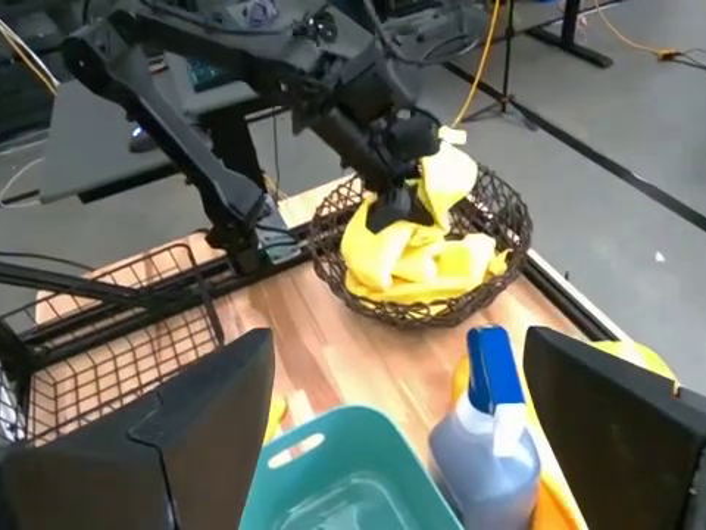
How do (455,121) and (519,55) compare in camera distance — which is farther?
(519,55)

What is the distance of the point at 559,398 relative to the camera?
0.090m

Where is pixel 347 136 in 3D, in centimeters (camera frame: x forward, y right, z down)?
(53.4, -0.5, -14.3)

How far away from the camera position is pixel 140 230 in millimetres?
2481

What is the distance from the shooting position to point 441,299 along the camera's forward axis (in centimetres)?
61.2

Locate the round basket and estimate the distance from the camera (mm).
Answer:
(428, 312), 602 mm

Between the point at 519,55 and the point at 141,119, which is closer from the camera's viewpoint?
the point at 141,119

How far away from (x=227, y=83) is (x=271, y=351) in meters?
1.032

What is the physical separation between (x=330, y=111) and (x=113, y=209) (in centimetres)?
250.9

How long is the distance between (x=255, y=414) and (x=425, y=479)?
14.68 inches

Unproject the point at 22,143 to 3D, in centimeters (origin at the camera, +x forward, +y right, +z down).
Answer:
(338.9, -232.9, -85.6)

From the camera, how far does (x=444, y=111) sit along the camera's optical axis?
2873 millimetres

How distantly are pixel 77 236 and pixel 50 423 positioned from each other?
2.184m

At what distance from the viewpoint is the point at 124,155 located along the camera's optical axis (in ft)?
3.467

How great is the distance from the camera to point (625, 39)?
3200mm

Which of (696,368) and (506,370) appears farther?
(696,368)

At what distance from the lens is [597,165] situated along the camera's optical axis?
2288 mm

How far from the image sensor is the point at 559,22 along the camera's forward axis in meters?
3.526
